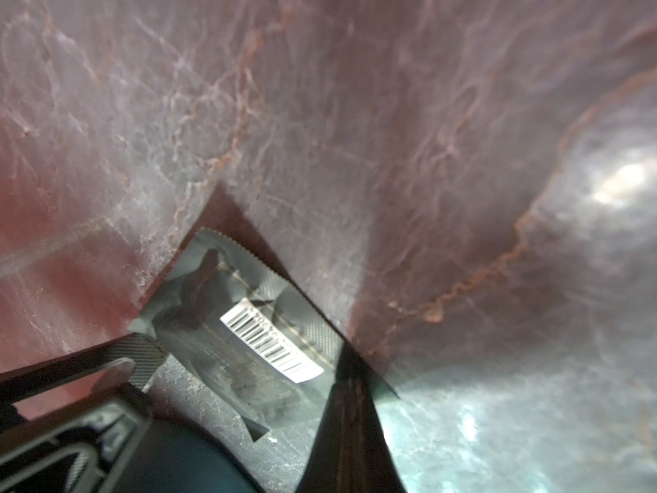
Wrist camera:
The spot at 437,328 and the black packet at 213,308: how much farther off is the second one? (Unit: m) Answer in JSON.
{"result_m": 0.035}

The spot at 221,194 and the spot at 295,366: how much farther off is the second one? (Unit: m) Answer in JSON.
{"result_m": 0.024}

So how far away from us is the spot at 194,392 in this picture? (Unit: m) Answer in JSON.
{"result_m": 0.163}

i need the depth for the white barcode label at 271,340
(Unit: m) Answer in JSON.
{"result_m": 0.099}

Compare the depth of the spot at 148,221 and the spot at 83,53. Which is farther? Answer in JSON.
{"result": "spot at 148,221"}

